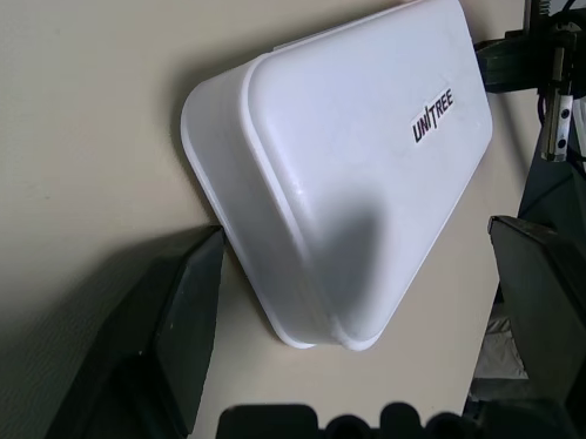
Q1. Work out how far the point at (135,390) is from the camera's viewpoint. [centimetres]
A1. As far as I can tell, the point at (135,390) is 8.0 cm from the camera.

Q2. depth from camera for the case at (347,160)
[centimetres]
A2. The case at (347,160) has a depth from the camera of 13.5 cm.

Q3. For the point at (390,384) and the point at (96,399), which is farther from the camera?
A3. Of the pair the point at (390,384) and the point at (96,399), the one farther out is the point at (390,384).

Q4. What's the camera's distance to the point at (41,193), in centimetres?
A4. Looking through the camera, the point at (41,193) is about 10.0 cm away.

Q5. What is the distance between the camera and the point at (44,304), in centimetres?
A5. The range from the camera to the point at (44,304) is 9.8 cm.

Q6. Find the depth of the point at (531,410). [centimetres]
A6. As far as I can tell, the point at (531,410) is 6.2 cm from the camera.

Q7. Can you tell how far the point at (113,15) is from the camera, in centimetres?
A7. The estimated depth of the point at (113,15) from the camera is 11.6 cm.

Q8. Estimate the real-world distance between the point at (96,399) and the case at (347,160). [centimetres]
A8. Measured point to point, the point at (96,399) and the case at (347,160) are 9.0 cm apart.

